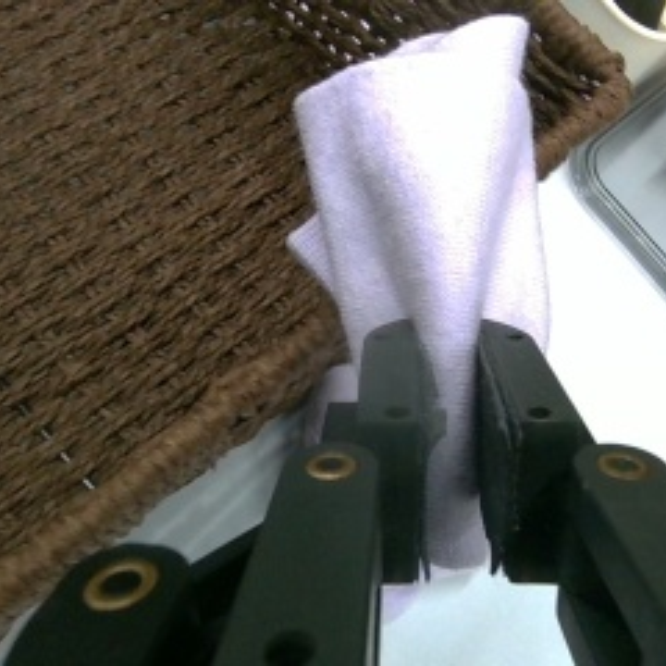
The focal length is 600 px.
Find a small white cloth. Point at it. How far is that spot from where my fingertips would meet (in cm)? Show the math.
Where the fingertips would meet: at (438, 373), depth ≈ 11.4 cm
Small white cloth: at (417, 242), depth ≈ 10.4 cm
Ahead = object depth - fingertip depth = 10.4 - 11.4 = -1.0 cm
Right of the fingertips ≈ -0.4 cm
Down from the fingertips ≈ -2.3 cm
Straight-line distance = √(ahead² + right² + down²) = √((-1.0)² + (-0.4)² + (-2.3)²) = 2.5 cm
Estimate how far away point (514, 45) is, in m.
0.118
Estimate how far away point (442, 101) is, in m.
0.106
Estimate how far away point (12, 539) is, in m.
0.201
